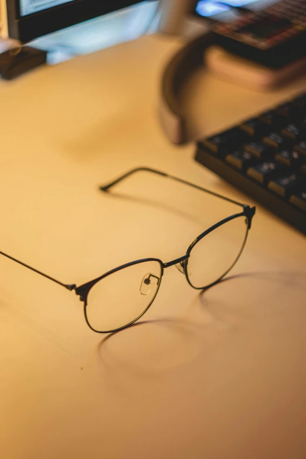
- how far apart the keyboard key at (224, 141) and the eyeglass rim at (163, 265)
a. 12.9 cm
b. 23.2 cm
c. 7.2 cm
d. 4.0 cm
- a
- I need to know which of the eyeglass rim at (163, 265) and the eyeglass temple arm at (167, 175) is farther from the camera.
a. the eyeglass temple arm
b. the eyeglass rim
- a
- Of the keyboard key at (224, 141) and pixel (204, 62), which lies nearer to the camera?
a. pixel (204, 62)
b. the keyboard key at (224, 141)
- b
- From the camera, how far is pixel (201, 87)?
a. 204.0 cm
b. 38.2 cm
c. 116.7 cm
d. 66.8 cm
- d
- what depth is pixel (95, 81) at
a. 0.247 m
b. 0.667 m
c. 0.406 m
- b
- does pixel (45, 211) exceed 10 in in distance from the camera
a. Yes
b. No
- a
